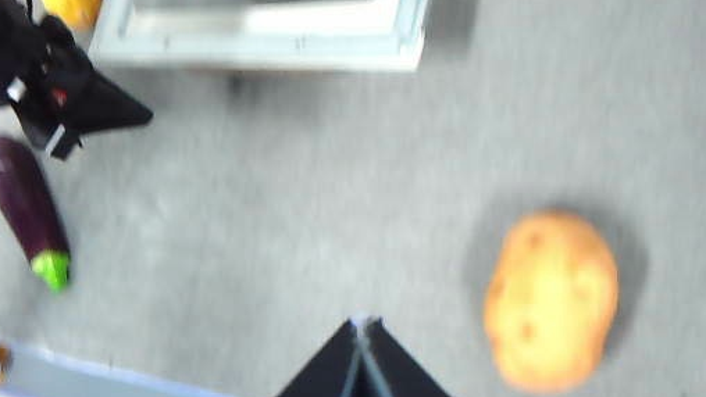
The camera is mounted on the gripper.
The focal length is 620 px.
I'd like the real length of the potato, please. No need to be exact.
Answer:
approx. 10 centimeters
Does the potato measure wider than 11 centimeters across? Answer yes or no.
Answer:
no
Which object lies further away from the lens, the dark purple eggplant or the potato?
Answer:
the dark purple eggplant
